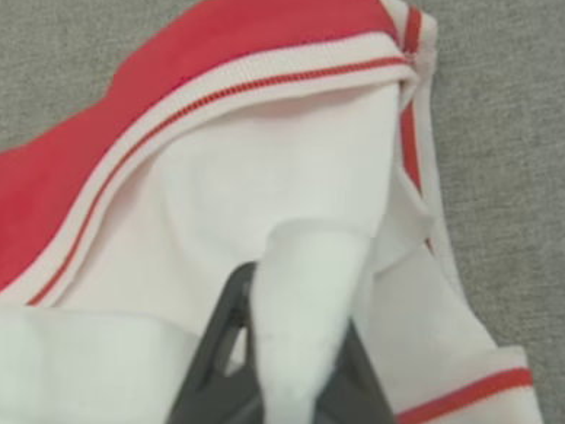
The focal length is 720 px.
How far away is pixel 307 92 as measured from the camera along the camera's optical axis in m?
0.141

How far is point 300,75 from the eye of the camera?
0.472 ft

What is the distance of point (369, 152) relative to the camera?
0.142 metres

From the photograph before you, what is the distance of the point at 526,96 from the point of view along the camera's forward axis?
0.176 m

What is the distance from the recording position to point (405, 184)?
0.493 ft

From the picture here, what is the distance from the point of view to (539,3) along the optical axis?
187mm

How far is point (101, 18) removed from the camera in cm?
22.5

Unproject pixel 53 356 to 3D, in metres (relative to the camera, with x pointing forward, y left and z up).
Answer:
(0.119, 0.039, -0.024)

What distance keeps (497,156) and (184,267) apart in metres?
0.079

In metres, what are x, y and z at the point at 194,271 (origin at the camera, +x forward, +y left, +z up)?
(0.143, 0.018, -0.012)

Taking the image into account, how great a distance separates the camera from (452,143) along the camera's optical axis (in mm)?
175

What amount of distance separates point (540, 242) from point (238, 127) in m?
0.071

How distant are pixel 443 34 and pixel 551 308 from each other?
7.8 cm

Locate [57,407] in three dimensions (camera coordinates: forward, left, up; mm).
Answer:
(117, 37, -33)

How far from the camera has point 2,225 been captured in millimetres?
177

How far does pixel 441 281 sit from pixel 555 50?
0.231 feet

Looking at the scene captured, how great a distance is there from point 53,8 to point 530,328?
0.579ft
